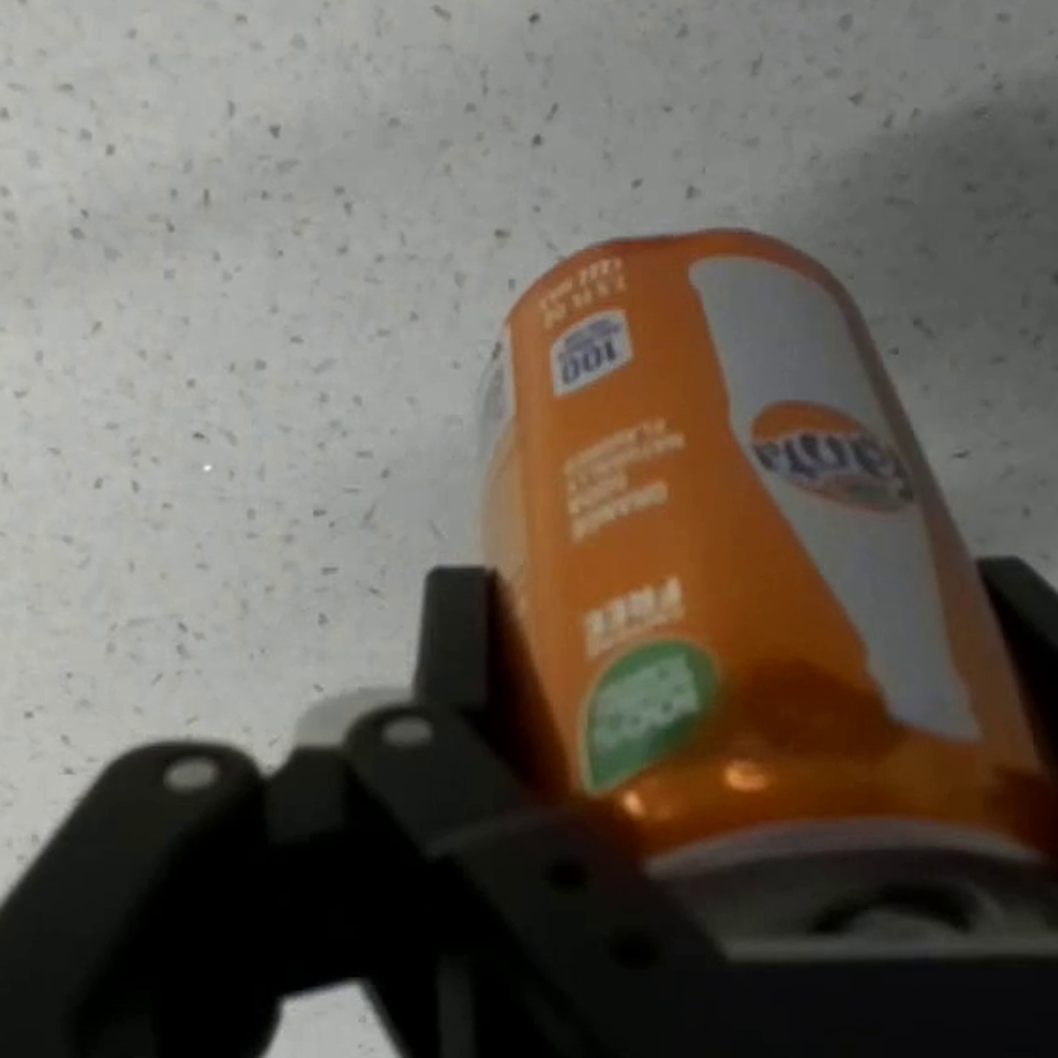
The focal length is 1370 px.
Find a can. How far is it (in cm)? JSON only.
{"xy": [758, 676], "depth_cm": 12.3}
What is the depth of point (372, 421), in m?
0.30
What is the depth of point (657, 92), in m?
0.27
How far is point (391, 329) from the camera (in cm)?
28.8
